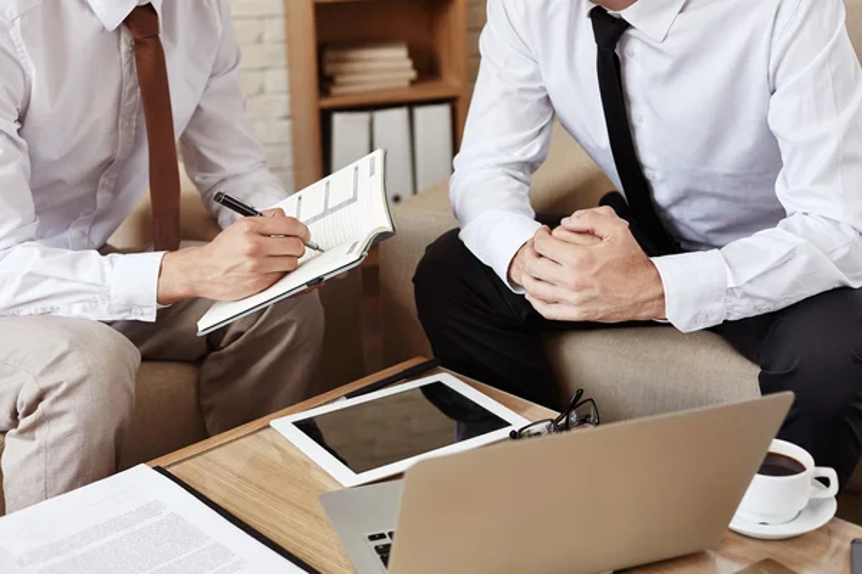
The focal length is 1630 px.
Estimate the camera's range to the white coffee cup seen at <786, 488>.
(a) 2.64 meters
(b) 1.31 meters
b
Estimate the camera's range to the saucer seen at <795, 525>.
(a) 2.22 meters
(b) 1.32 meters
b
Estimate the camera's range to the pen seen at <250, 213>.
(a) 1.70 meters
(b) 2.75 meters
a
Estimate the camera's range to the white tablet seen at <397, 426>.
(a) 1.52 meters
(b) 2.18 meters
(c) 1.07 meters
a
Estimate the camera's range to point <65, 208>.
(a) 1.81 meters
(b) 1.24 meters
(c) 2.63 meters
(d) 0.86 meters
a
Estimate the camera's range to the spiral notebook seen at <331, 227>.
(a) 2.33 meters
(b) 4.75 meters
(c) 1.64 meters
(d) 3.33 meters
c
